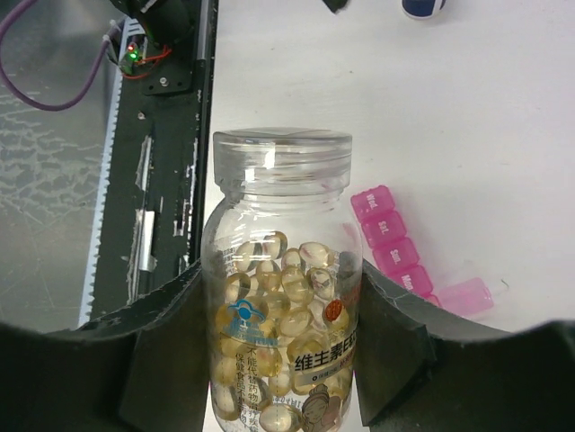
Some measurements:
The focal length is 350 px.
- Work out how far the surface at (47, 380) is from the surface at (369, 328). Give it in inches.
= 3.1
- If you measured from the camera, would the surface at (47, 271) or the surface at (369, 328) be closer?
= surface at (369, 328)
- How much distance separates the camera from the surface at (109, 13), in inches?
= 20.3
- What's the camera depth reading for the surface at (18, 270), in inches?
= 16.6
- Work out how far the surface at (18, 270) is from the surface at (402, 83). Give it in inches.
= 20.0
- From this vantage point, how far off is the surface at (402, 83), in inches?
= 15.8
